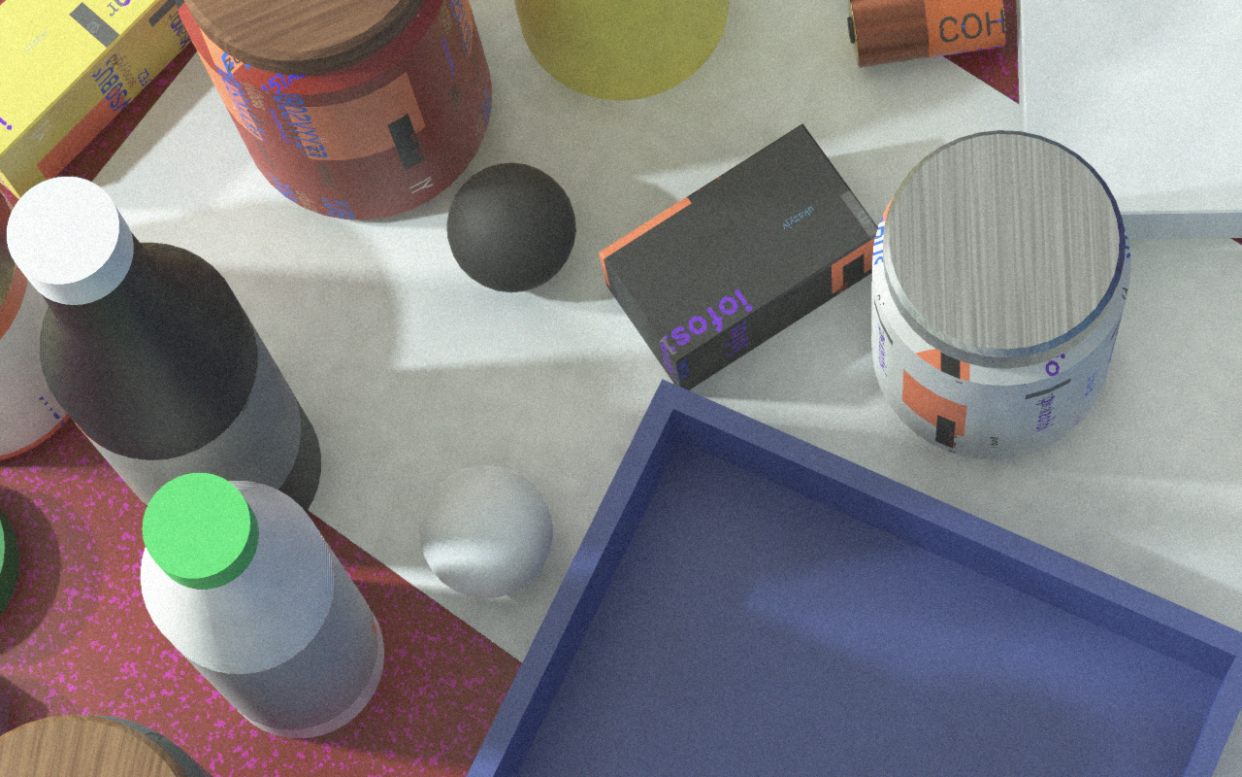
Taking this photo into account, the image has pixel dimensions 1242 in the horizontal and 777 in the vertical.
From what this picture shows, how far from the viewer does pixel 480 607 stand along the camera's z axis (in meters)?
1.02

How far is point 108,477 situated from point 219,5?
185 mm

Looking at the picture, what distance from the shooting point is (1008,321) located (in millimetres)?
921

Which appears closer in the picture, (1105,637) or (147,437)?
(147,437)

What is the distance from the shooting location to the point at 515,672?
3.320 ft

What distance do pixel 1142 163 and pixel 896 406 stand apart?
11.3 cm

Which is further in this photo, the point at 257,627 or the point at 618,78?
the point at 618,78

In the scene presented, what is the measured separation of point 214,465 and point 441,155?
15.0 cm

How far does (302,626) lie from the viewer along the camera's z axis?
0.90 m

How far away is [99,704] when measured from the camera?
1019 millimetres

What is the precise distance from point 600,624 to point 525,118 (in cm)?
18.0

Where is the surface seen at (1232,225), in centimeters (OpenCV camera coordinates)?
(20.1, -5.3, 102.4)

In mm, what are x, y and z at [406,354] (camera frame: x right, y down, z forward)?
(-72, -12, 1046)

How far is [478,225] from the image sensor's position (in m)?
1.01

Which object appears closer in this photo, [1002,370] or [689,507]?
[1002,370]

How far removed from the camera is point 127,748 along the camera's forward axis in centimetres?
89.5

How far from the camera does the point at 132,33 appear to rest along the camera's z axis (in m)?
1.05
